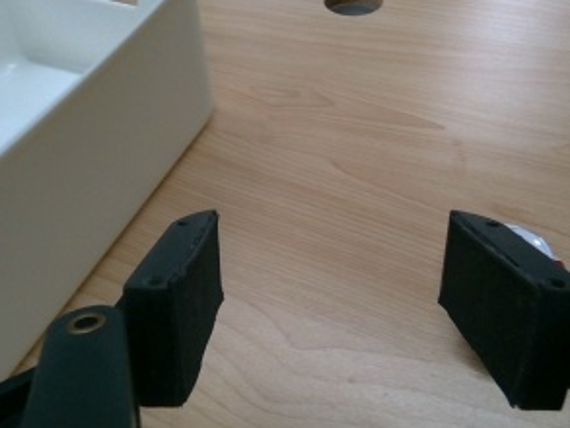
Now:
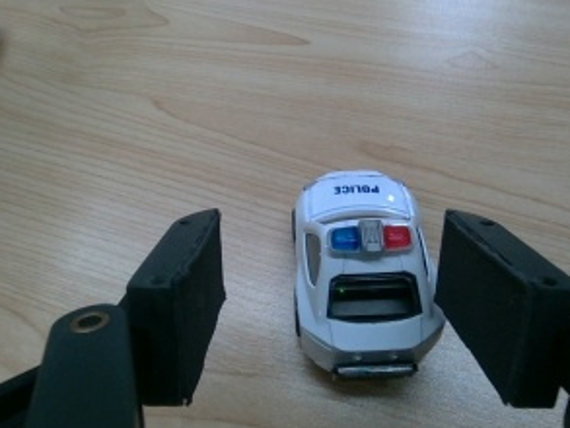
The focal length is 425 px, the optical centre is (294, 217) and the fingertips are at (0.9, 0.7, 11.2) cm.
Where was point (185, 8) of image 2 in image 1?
[346, 95]
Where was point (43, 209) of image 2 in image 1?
[260, 232]
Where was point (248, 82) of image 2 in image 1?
[401, 153]
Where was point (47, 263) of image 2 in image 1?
[270, 272]
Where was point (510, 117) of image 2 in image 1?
out of view
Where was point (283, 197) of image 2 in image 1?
[437, 238]
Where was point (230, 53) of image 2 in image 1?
[385, 131]
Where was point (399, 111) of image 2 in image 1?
[520, 184]
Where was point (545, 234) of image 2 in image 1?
out of view
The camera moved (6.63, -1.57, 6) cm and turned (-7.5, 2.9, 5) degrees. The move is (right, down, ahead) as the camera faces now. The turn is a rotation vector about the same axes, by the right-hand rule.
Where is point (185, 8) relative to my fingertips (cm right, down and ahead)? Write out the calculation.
In image 1: (346, 95)
Lens distortion: small
With the camera's turn undone = (346, 95) rotated by (7.5, -2.9, -5) degrees = (312, 29)
Shift in x = 312 - 185 = 127 px
Pixels from centre = 312 - 294 = 18 px
Depth = (focal length · move right - pixels from centre · move ahead) / shift = (425 · 6.63 - 18 · 6) / 127 = (2817.75 - 108) / 127 = 2709.75 / 127 = 21.3 cm
Right of the camera = (x - centre x) · depth / focal length = (185 - 294) · 21.3 / 425 = -5.5 cm
Down from the camera = (y - centre y) · depth / focal length = (8 - 217) · 21.3 / 425 = -10.5 cm
From the fingertips = (right, down, depth) - fingertips = (-5.5, -10.5, 21.3) - (0.9, 0.7, 11.2) = (-6.4, -11.2, 10.1) cm
Would closing now pinch that exact spot? no
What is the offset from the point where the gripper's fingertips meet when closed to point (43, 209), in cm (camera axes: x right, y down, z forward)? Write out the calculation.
In image 1: (260, 232)
Lens distortion: small
With the camera's turn undone = (260, 232) rotated by (7.5, -2.9, -5) degrees = (237, 180)
Shift in x = 237 - 43 = 194 px
Pixels from centre = 237 - 294 = -57 px
Depth = (focal length · move right - pixels from centre · move ahead) / shift = (425 · 6.63 - (-57) · 6) / 194 = (2817.75 - (-342)) / 194 = 3159.75 / 194 = 16.3 cm
Right of the camera = (x - centre x) · depth / focal length = (43 - 294) · 16.3 / 425 = -9.6 cm
Down from the camera = (y - centre y) · depth / focal length = (209 - 217) · 16.3 / 425 = -0.3 cm
From the fingertips = (right, down, depth) - fingertips = (-9.6, -0.3, 16.3) - (0.9, 0.7, 11.2) = (-10.5, -1.0, 5.1) cm
Would closing now pinch that exact spot? no
